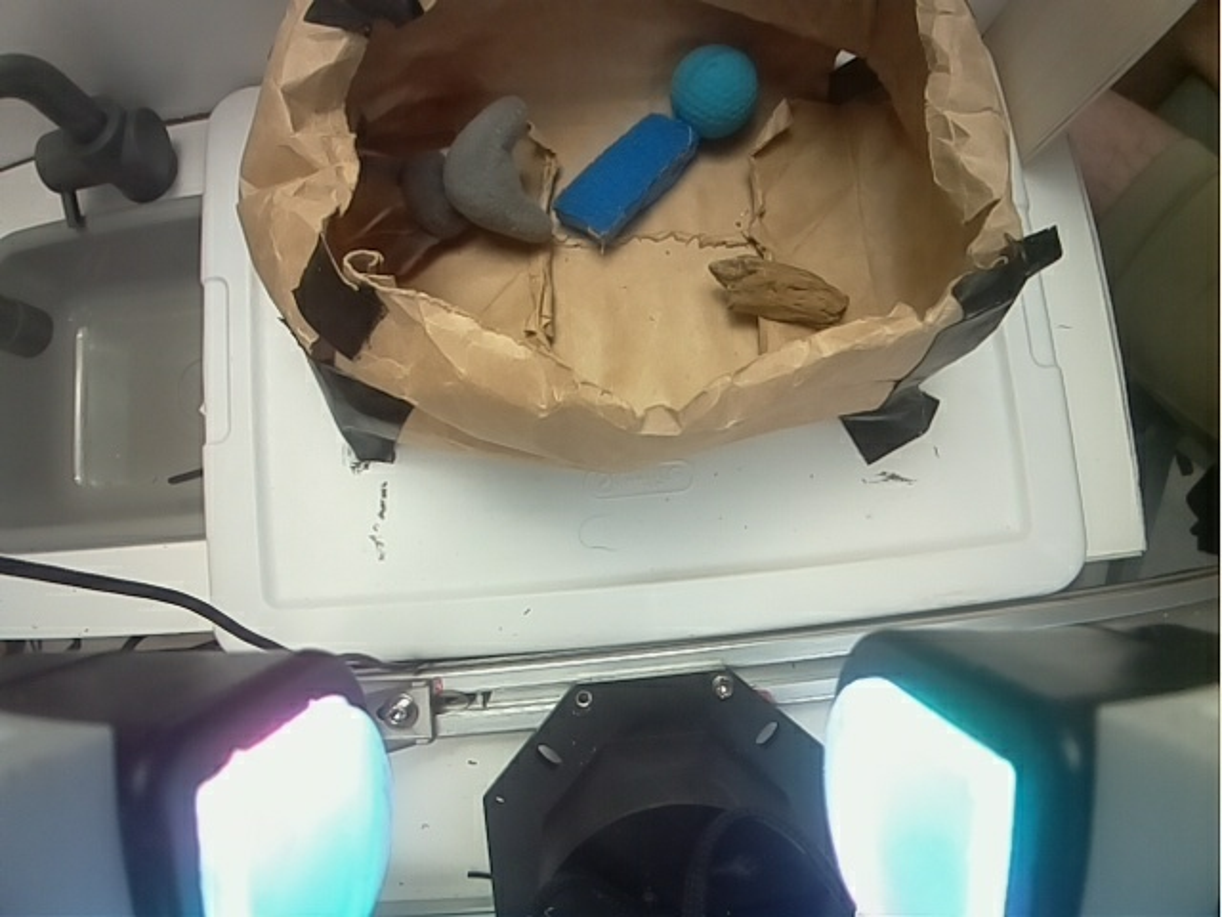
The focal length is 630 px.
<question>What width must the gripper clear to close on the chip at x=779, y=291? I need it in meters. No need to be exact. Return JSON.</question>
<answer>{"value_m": 0.03}</answer>
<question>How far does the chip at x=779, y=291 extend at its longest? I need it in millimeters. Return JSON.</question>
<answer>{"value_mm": 62}</answer>
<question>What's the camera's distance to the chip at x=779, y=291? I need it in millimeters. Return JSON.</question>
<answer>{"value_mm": 288}</answer>
